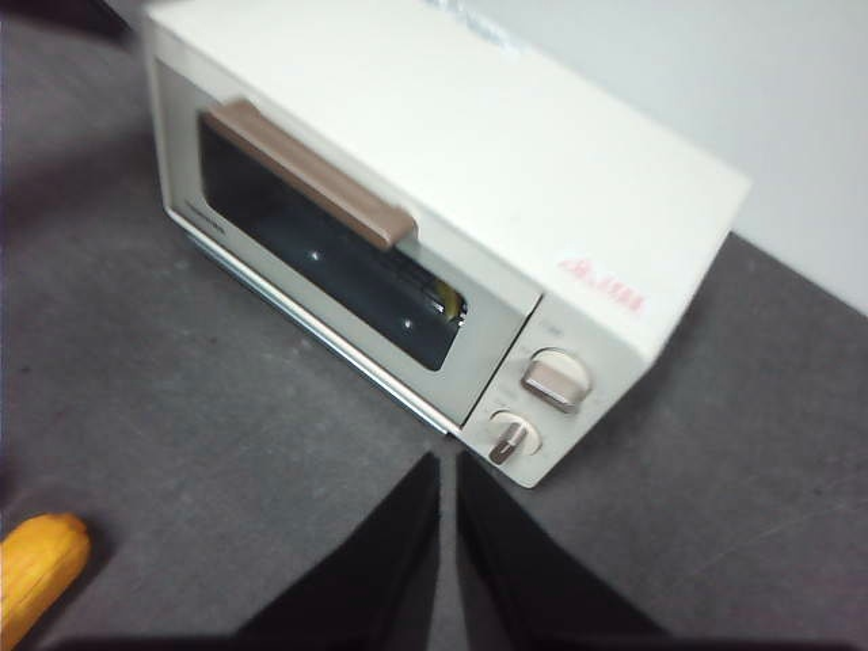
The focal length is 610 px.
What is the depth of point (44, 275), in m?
0.464
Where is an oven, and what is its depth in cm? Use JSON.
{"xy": [446, 163], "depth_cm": 34.6}
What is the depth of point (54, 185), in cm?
51.6
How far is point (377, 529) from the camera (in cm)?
8.8
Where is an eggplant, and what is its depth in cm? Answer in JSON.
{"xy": [444, 305], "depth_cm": 37.3}
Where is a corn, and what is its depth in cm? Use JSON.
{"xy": [33, 568], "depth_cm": 31.9}
